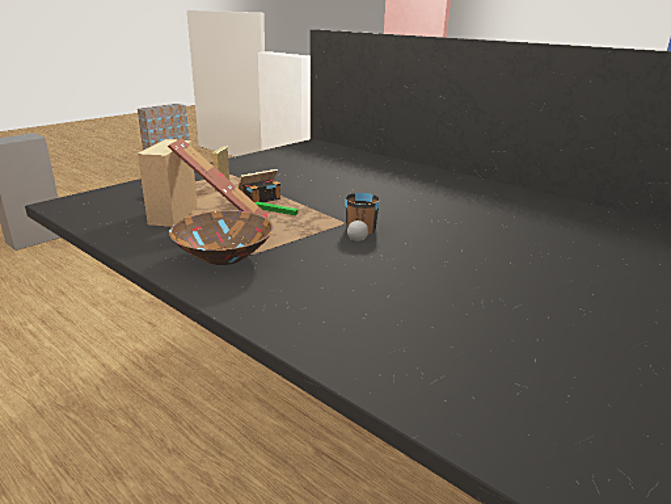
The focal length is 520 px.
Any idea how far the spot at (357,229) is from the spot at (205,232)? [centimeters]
30 centimeters

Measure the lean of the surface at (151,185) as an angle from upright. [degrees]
0°

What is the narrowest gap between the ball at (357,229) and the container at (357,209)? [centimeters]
1 centimeter

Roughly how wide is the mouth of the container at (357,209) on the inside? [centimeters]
7 centimeters

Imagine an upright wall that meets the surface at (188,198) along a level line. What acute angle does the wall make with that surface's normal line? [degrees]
90°

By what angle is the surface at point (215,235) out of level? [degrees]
41°

